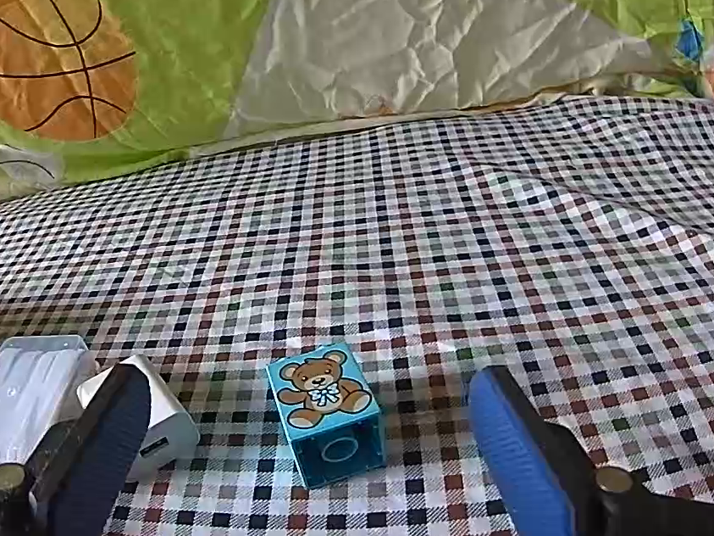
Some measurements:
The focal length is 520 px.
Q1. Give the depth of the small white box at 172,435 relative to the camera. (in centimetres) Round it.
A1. Around 19 centimetres.

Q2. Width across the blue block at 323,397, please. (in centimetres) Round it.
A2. Around 3 centimetres.

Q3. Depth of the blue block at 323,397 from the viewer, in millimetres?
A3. Around 169 millimetres.

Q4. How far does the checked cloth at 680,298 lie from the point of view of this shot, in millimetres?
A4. Around 207 millimetres.

